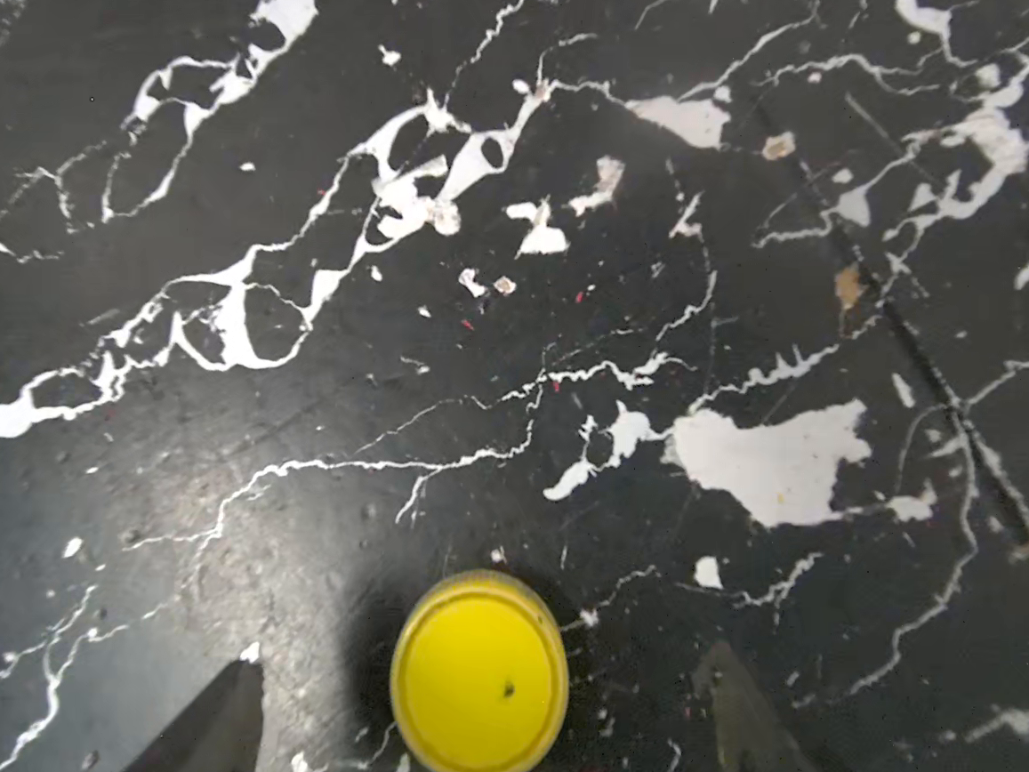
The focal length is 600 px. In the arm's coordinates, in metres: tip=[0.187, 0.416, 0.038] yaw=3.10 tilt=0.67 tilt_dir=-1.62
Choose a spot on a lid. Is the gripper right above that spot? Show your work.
Lid: at (479, 679)
Going straight down, the gripper lands at: (495, 665)
Error right in the image ≈ -0.002 m
Error up in the image ≈ -0.003 m
Image right, in the arm's axes = (cos(yaw), sin(yaw)) = (cos(3.10), sin(3.10)) = (-0.999, 0.042)
Image up, in the arm's axes = (-sin(yaw), cos(yaw)) = (-0.042, -0.999)
Move = error right * image right + error up * image up = -0.002 * (-0.999, 0.042) + (-0.003) * (-0.042, -0.999) = (0.002, 0.003) m
Target = tip + move = (0.187, 0.416) + (0.002, 0.003) = (0.189, 0.419) m
Distance to move = sqrt(0.002^2 + 0.003^2) = 0.004 m
Lined up (within 0.02 m)? 0.004 < 0.02, so yes
